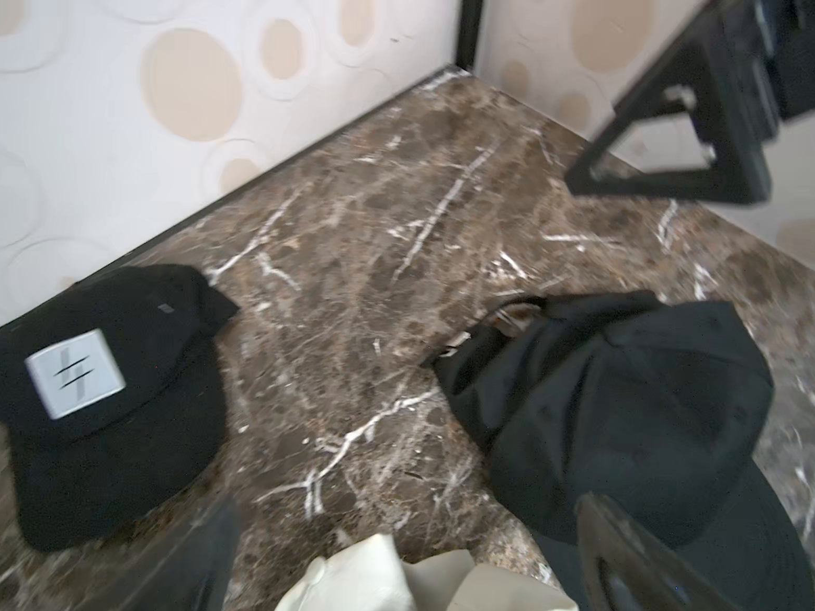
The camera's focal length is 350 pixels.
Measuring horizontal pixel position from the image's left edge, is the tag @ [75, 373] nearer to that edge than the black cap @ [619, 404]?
Yes
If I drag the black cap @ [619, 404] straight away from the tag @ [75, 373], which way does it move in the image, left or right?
Right
